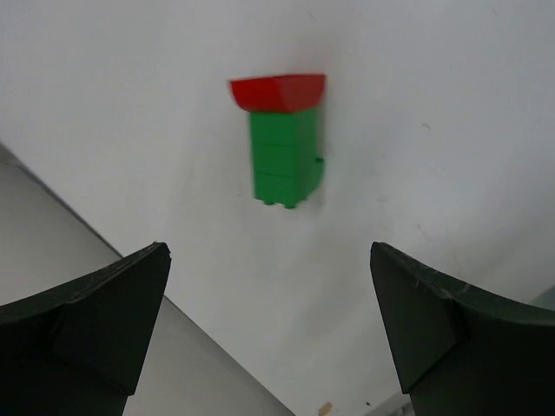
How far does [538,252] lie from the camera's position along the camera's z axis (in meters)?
0.198

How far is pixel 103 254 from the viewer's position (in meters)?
0.529

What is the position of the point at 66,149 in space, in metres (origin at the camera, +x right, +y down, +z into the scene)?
(-0.269, -0.074, 0.432)

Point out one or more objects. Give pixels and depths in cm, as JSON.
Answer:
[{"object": "green brick", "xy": [285, 161], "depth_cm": 21.0}, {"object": "grey strip", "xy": [78, 260], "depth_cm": 50.3}]

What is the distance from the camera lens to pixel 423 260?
0.237 meters

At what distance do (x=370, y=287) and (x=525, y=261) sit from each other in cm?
10.5

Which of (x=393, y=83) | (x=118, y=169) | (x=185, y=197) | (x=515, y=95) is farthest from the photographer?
(x=118, y=169)

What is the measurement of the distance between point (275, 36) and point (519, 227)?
0.655 feet

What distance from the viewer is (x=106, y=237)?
1.502ft

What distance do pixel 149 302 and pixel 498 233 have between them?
201mm

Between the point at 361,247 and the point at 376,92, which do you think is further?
the point at 361,247

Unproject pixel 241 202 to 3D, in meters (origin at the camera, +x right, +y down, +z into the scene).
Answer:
(-0.033, -0.005, 0.307)

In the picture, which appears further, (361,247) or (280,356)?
(280,356)

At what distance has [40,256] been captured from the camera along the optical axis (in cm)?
48.3

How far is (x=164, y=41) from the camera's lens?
29.0 centimetres

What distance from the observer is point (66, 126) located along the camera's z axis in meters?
0.414

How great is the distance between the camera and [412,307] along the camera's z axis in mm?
101

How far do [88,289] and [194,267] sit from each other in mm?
290
